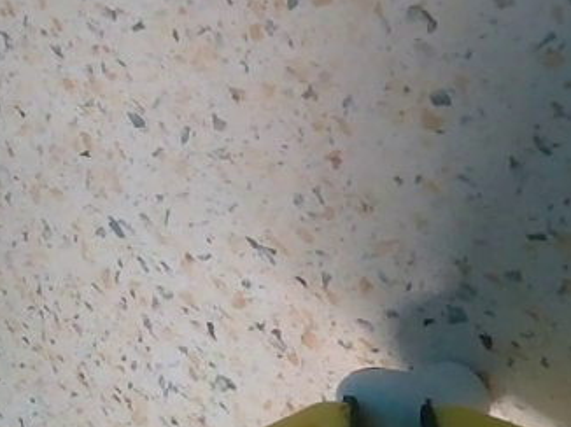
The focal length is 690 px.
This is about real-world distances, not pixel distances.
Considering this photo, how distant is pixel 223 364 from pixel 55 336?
61 millimetres

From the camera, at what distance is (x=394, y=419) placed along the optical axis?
92mm

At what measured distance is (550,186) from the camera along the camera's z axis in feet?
0.267

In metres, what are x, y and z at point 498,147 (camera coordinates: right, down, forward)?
(0.027, -0.008, 0.084)

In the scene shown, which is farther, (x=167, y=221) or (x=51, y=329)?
(x=51, y=329)

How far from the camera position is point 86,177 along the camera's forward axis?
0.147 m

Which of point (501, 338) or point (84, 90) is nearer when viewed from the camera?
point (501, 338)

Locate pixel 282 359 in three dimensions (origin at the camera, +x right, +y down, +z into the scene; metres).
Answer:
(0.000, 0.026, 0.126)

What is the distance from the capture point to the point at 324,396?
12.2 centimetres

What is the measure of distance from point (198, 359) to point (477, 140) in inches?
3.18

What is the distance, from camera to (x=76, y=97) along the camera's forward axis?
0.140 metres

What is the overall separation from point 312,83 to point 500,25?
0.031m

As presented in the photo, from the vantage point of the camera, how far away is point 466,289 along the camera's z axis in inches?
3.75

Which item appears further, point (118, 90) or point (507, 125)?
point (118, 90)

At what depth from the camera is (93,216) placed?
0.151 m

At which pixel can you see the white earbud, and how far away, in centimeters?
(394, 401), 9.3 centimeters

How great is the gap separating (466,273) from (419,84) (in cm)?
2.7

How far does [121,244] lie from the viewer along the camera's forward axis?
14.7 centimetres

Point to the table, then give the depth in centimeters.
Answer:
(177, 21), 11.5 centimeters
